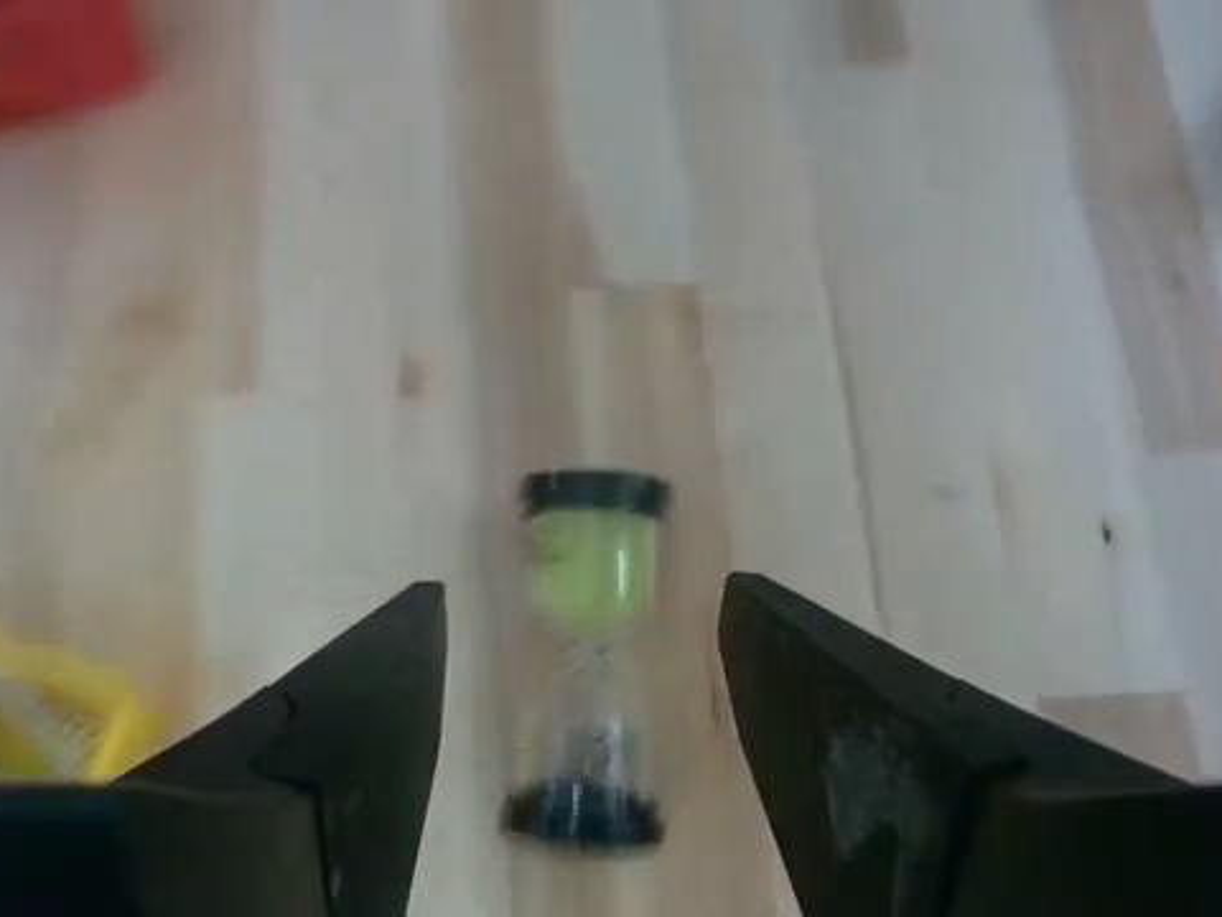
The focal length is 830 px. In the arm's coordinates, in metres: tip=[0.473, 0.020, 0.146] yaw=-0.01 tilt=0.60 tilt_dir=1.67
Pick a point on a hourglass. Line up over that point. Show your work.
Hourglass: at (591, 648)
Spot straight below the gripper: (590, 648)
Offset right in the image: about 0.001 m
Offset up in the image: about 0.000 m
Image right, in the arm's axes = (cos(yaw), sin(yaw)) = (cos(-0.01), sin(-0.01)) = (1.000, -0.010)
Image up, in the arm's axes = (-sin(yaw), cos(yaw)) = (0.010, 1.000)
Move = offset right * image right + offset up * image up = 0.001 * (1.000, -0.010) + 0.000 * (0.010, 1.000) = (0.001, 0.000) m
Goal = tip + move = (0.473, 0.020) + (0.001, 0.000) = (0.474, 0.020) m
Length of the move = sqrt(0.001^2 + 0.000^2) = 0.001 m
Lined up already (within 0.02 m)? 0.001 < 0.02, so yes
